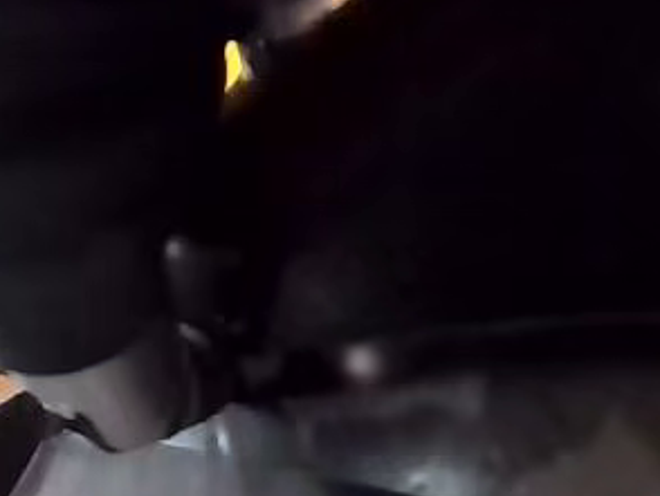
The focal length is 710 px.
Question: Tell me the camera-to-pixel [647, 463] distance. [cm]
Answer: 8.3

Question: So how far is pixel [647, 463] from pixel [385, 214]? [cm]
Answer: 4.4

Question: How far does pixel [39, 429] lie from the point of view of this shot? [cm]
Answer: 22.1

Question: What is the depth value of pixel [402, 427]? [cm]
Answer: 10.3

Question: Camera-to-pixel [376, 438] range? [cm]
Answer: 10.5

